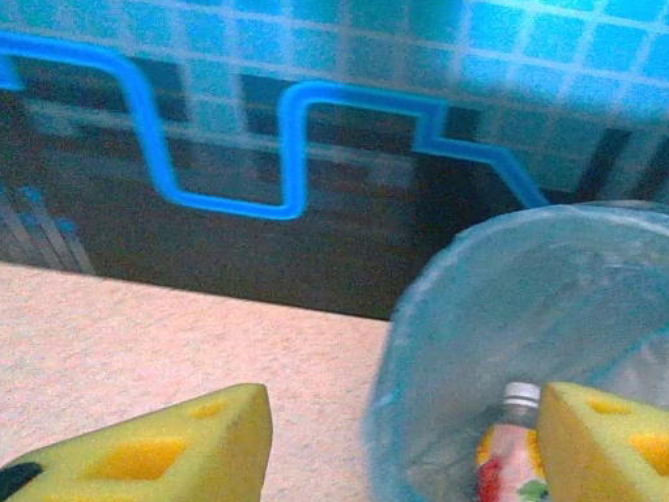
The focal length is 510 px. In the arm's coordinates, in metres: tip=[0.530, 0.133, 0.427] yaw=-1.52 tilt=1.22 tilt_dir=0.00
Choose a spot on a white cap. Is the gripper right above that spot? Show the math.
White cap: at (518, 392)
Spot straight below the gripper: below the picture
Offset right in the picture ≈ 0.145 m
Offset up in the picture ≈ 0.160 m
Picture right, in the arm's axes = (cos(yaw), sin(yaw)) = (cos(-1.52), sin(-1.52)) = (0.051, -0.999)
Picture up, in the arm's axes = (-sin(yaw), cos(yaw)) = (0.999, 0.051)
Move = offset right × picture right + offset up × picture up = 0.145 × (0.051, -0.999) + 0.160 × (0.999, 0.051) = (0.167, -0.137) m
Target = tip + move = (0.530, 0.133) + (0.167, -0.137) = (0.697, -0.004) m
Length of the move = √(0.167² + (-0.137)²) = 0.216 m
Lined up (within 0.02 m)? 0.216 ≥ 0.02, so no
